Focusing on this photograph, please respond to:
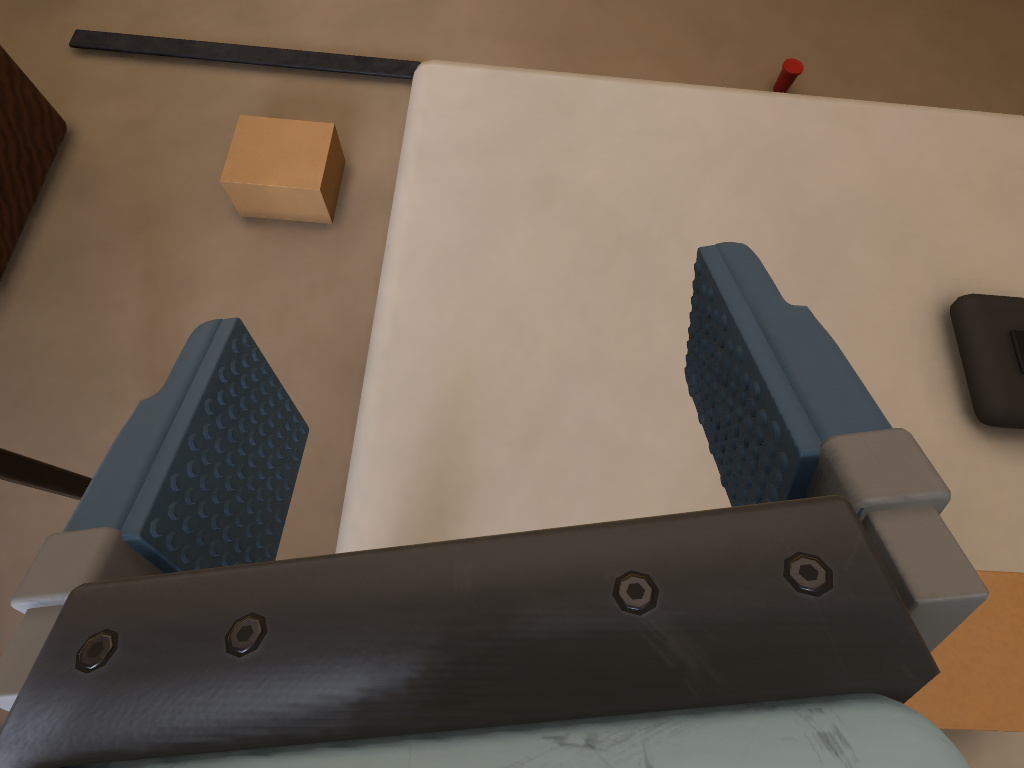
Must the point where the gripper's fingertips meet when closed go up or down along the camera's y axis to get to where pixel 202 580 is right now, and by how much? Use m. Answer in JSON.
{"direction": "down", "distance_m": 0.032}

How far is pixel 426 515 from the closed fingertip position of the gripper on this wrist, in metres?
0.46

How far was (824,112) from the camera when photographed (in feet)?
2.60

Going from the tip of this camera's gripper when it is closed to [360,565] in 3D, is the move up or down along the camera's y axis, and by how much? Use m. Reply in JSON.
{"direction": "down", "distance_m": 0.030}

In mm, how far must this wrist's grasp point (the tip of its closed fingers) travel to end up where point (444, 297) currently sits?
535

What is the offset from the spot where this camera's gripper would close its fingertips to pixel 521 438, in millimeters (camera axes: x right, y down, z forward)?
(18, 65, 468)

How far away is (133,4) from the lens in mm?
1826

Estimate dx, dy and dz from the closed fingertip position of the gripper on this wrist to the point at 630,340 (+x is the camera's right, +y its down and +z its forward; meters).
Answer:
(0.141, -0.041, 0.517)

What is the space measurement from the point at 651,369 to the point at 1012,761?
479 millimetres

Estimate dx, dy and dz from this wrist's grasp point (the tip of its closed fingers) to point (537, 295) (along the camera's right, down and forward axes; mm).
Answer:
(37, -94, 531)

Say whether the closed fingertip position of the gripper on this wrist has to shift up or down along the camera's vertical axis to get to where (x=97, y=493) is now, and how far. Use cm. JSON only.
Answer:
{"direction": "down", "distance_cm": 2.5}

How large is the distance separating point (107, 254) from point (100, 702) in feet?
5.90

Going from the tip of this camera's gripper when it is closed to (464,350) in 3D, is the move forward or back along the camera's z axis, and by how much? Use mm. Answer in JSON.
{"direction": "forward", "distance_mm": 500}

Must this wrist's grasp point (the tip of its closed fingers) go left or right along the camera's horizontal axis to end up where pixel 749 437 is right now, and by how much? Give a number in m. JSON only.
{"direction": "right", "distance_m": 0.048}

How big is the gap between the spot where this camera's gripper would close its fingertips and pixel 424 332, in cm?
51.5

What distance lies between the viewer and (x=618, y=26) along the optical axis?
1.92 metres

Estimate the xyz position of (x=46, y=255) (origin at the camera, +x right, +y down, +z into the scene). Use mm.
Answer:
(-1208, -333, 1488)

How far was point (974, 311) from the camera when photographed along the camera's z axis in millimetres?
645

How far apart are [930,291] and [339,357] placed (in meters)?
1.20

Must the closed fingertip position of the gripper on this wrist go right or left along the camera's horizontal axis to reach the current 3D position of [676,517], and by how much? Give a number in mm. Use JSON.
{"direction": "right", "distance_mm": 27}
